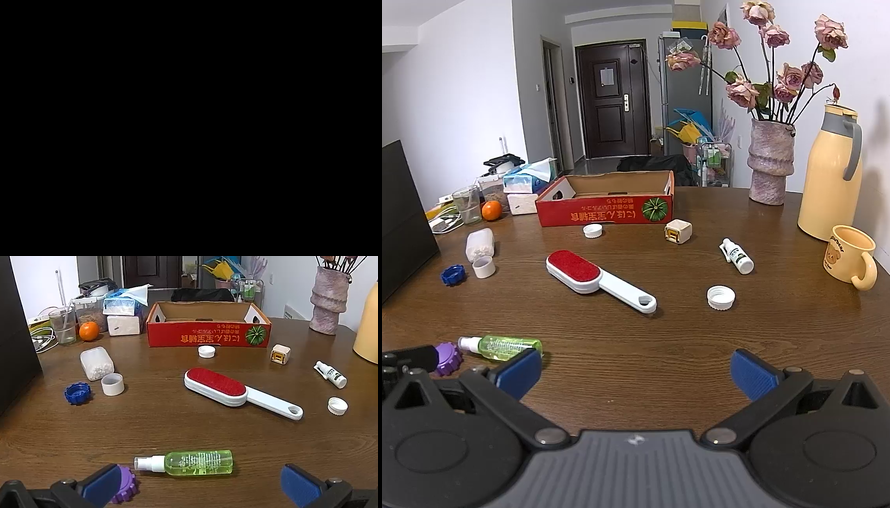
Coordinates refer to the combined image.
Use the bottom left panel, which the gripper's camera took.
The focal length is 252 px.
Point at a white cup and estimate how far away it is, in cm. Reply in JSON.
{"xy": [112, 384], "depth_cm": 49.7}
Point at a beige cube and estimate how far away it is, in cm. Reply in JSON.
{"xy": [280, 354], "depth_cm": 58.5}
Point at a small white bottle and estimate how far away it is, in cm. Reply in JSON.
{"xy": [330, 375], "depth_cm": 52.8}
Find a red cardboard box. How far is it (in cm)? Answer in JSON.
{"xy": [208, 330], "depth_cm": 63.0}
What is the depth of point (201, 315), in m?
0.826
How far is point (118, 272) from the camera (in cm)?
404.6
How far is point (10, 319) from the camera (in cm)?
41.6
